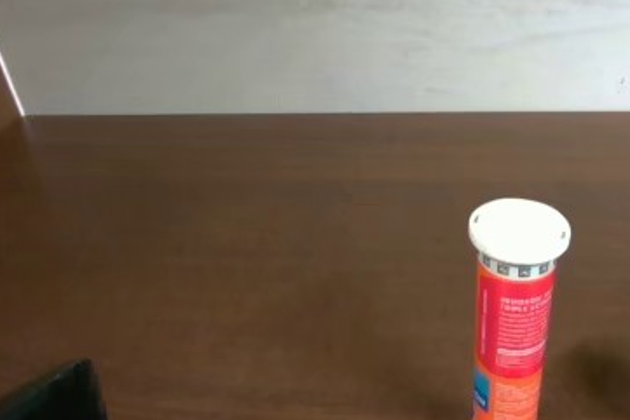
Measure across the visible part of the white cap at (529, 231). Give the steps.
Physical size ~ 3.2 cm
Opposite edges: (470, 231), (569, 231)
Apparent size = 569 - 470 = 99 px
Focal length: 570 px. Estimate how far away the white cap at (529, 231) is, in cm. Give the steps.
Depth = focal length * physical size / apparent size = 570 * 3.2 / 99 = 18.4 cm
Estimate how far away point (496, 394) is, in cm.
21.4
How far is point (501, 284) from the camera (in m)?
0.182
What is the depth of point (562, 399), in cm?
29.3
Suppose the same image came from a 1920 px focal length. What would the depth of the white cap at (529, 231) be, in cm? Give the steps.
Depth = focal length * physical size / apparent size = 1920 * 3.2 / 99 = 62.1 cm
